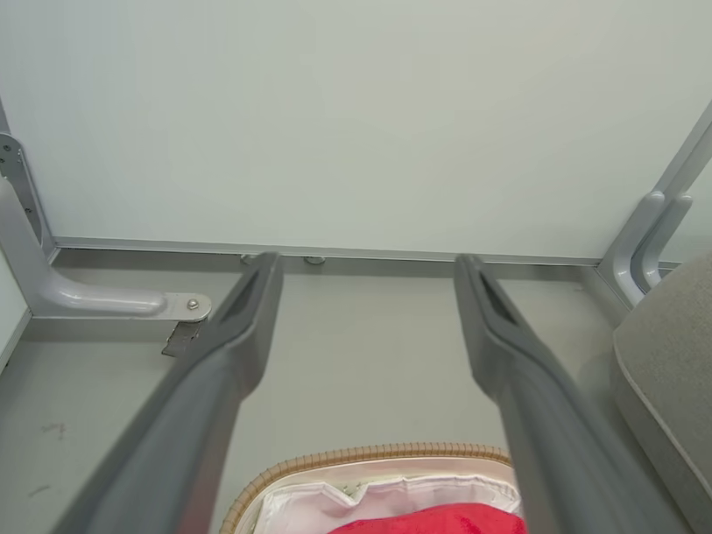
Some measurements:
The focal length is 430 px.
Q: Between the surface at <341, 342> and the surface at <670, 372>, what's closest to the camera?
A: the surface at <670, 372>
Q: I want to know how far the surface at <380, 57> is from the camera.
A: 49.8 cm
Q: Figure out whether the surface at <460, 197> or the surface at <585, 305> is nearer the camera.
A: the surface at <460, 197>
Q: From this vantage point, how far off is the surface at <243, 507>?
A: 33.6 cm
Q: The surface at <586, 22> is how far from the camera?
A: 50.4 cm
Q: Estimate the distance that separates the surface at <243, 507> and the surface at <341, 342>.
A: 33.9 cm
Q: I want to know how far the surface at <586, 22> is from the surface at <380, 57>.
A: 26.3 cm
